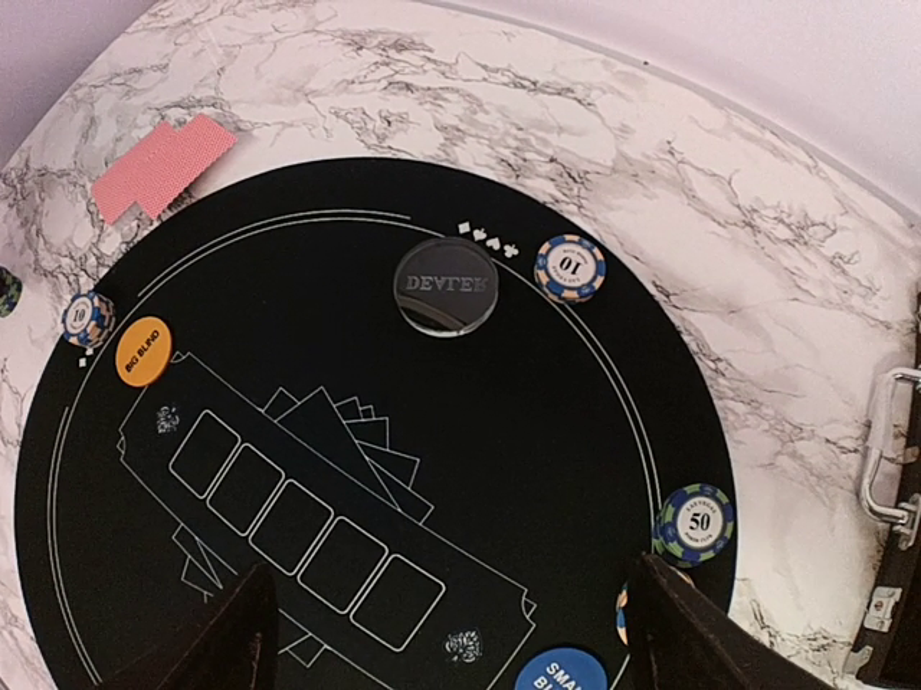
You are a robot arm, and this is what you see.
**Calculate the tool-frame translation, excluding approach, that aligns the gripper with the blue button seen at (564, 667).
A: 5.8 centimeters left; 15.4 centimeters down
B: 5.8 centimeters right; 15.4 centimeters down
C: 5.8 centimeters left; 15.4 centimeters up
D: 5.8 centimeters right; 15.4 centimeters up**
B

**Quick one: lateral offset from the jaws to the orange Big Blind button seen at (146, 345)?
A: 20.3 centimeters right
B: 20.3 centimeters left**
B

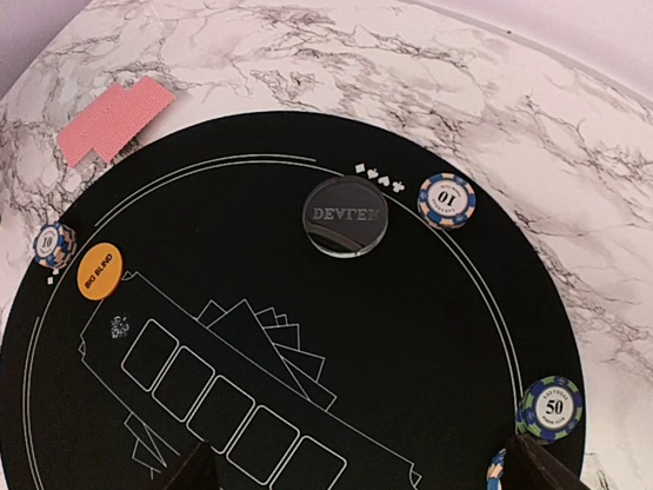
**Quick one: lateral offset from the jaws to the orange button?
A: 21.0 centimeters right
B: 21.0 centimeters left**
B

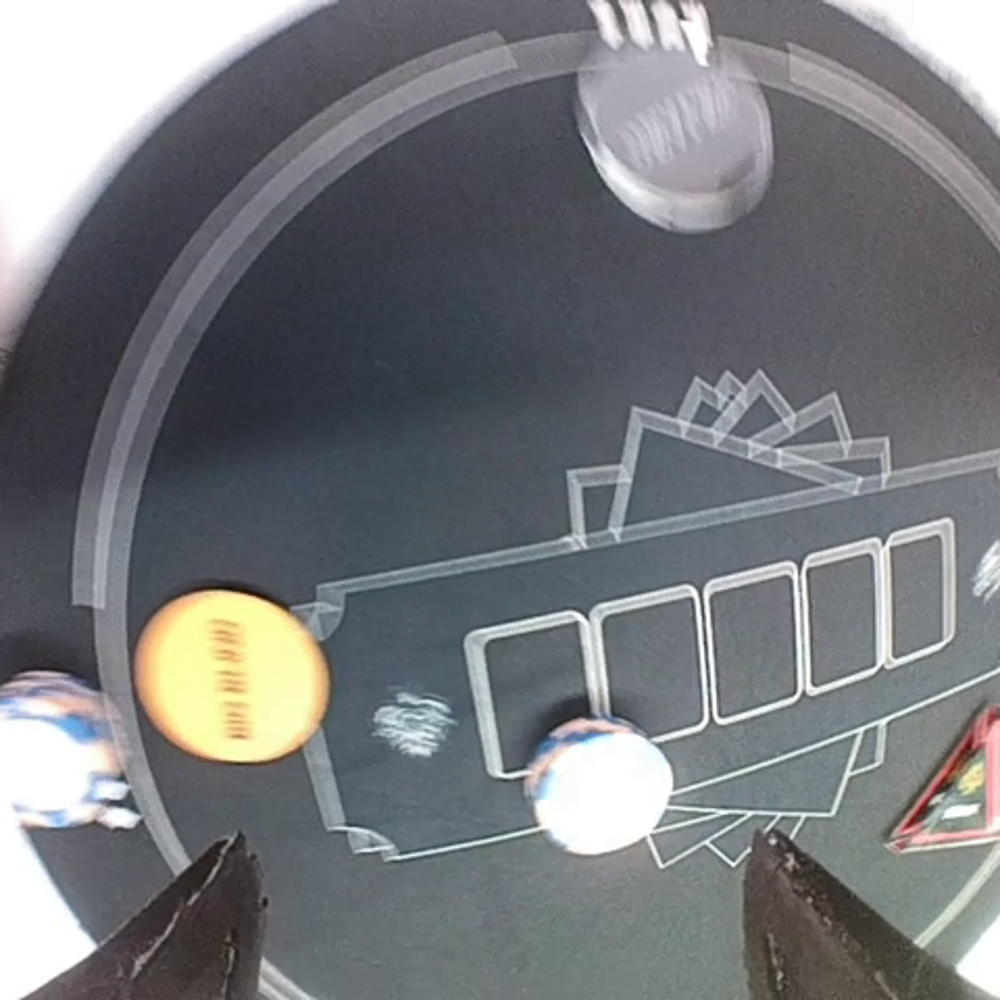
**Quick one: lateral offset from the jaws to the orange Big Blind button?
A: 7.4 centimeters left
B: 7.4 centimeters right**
A

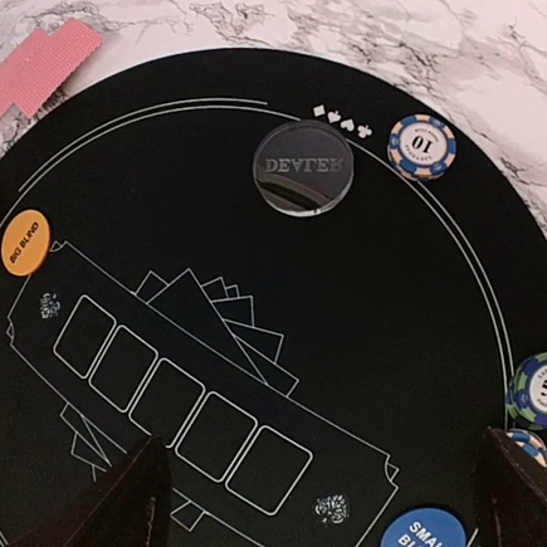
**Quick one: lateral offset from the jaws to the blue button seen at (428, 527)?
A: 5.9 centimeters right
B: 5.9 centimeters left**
A

